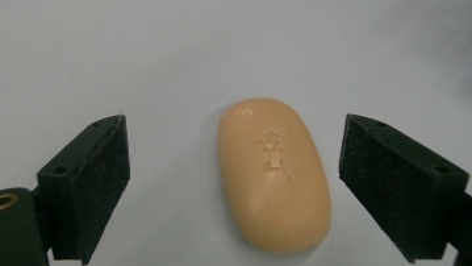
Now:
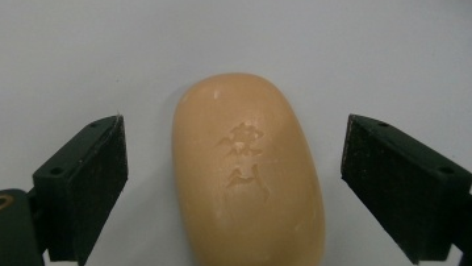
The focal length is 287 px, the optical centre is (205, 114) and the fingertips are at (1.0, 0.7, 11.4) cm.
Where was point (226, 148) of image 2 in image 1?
[260, 147]
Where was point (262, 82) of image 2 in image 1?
[282, 104]
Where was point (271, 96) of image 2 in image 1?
[290, 114]
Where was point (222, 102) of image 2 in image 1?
[256, 116]
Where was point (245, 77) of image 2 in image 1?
[269, 100]
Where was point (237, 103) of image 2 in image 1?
[266, 117]
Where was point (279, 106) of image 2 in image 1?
[296, 121]
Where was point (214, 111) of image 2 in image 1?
[250, 122]
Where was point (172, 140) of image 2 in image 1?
[219, 142]
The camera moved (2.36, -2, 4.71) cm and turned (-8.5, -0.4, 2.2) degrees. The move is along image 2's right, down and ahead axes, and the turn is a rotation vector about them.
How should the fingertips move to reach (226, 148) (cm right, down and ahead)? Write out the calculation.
Match in image 1: (260, 147)
Lens distortion: small
Corrected for the turn = (260, 147) rotated by (8.5, 0.4, -2.2) degrees = (262, 102)
Disparity in y = 102 - 148 = -46 px
Pixels from centre = 102 - 114 = -12 px
Depth = (focal length · move down - pixels from centre · move ahead) / disparity = (287 · (-2) - (-12) · 4.71) / (-46) = (-574 - (-56.52)) / (-46) = -517.48 / (-46) = 11.2 cm
Right of the camera = (x - centre x) · depth / focal length = (226 - 205) · 11.2 / 287 = 0.8 cm
Down from the camera = (y - centre y) · depth / focal length = (148 - 114) · 11.2 / 287 = 1.3 cm
From the fingertips = (right, down, depth) - fingertips = (0.8, 1.3, 11.2) - (1.0, 0.7, 11.4) = (-0.2, 0.6, -0.2) cm
If I closed now, would that point be between the fingertips? yes
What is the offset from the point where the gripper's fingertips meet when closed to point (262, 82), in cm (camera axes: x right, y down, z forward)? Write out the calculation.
Match in image 1: (282, 104)
Lens distortion: small
Corrected for the turn = (282, 104) rotated by (8.5, 0.4, -2.2) degrees = (284, 58)
Disparity in y = 58 - 82 = -24 px
Pixels from centre = 58 - 114 = -56 px
Depth = (focal length · move down - pixels from centre · move ahead) / disparity = (287 · (-2) - (-56) · 4.71) / (-24) = (-574 - (-263.76)) / (-24) = -310.24 / (-24) = 12.9 cm
Right of the camera = (x - centre x) · depth / focal length = (262 - 205) · 12.9 / 287 = 2.6 cm
Down from the camera = (y - centre y) · depth / focal length = (82 - 114) · 12.9 / 287 = -1.4 cm
From the fingertips = (right, down, depth) - fingertips = (2.6, -1.4, 12.9) - (1.0, 0.7, 11.4) = (1.6, -2.1, 1.5) cm
If I closed now, would that point be between the fingertips? no
